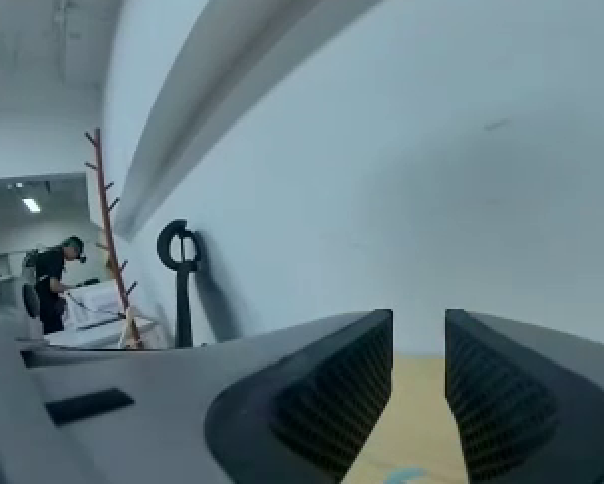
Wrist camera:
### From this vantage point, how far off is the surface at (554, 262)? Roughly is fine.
about 29 cm

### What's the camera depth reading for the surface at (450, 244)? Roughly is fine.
about 40 cm

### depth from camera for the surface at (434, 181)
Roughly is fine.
about 40 cm

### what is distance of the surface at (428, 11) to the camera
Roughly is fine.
about 33 cm

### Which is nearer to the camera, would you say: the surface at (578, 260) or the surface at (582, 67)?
the surface at (582, 67)

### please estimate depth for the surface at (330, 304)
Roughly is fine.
about 67 cm

